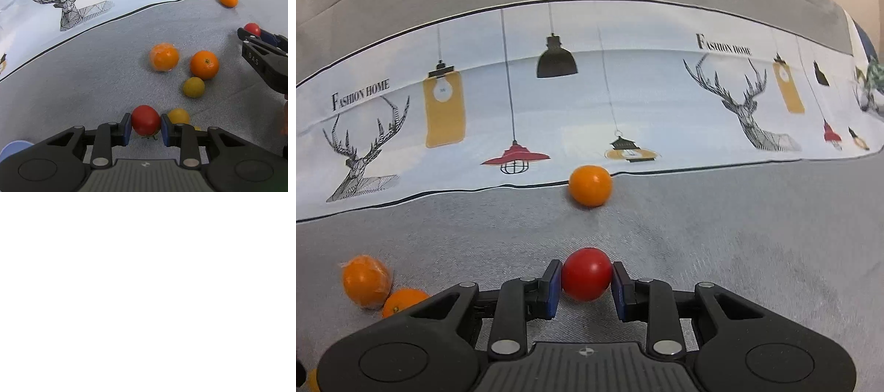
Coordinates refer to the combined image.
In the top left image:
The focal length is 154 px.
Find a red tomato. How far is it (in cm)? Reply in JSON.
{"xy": [146, 120], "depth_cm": 13.5}
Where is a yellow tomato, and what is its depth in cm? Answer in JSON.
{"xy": [178, 116], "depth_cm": 16.1}
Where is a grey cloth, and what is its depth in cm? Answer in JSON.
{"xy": [88, 76], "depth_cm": 21.4}
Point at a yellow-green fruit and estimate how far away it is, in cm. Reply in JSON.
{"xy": [193, 86], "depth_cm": 17.7}
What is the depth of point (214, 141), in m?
0.07
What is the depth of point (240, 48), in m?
0.21
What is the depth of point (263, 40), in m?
0.18
